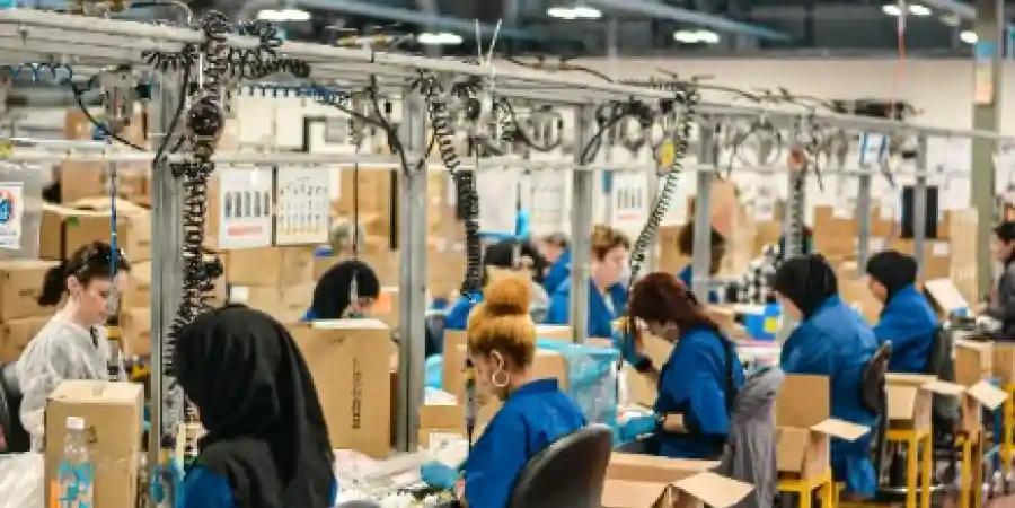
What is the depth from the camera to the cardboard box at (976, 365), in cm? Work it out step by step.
Edge pixels: (969, 340), (969, 385)
Real size across the line of sight: about 21.9 cm
Apparent size = 385 - 340 = 45 px
Focal length: about 1460 px
Depth = focal length * real size / apparent size = 1460 * 21.9 / 45 = 710.5 cm
